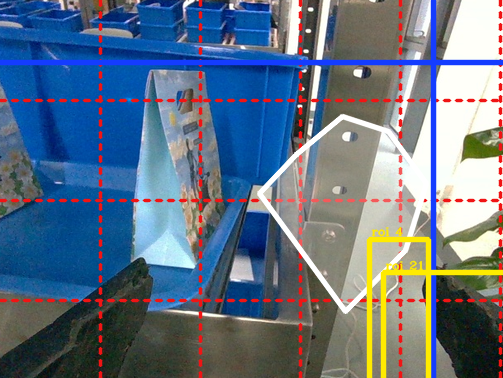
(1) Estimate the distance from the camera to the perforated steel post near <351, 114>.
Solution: 25.7 centimeters
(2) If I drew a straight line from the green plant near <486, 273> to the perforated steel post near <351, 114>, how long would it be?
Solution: 86.9 centimeters
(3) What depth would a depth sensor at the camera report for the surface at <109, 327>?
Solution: 7.7 centimeters
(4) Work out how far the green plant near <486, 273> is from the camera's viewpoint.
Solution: 86.5 centimeters
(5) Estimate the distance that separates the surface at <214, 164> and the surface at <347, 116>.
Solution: 14.9 centimeters
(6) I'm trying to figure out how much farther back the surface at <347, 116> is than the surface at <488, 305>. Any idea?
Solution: 18.1 centimeters
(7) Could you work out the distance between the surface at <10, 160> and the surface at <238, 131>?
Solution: 25.6 centimeters
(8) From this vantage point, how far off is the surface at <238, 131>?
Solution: 42.7 centimeters
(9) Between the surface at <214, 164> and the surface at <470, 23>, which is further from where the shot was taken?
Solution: The surface at <470, 23>
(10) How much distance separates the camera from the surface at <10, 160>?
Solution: 36.4 centimeters
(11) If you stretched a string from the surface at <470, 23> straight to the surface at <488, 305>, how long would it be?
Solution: 169.7 centimeters
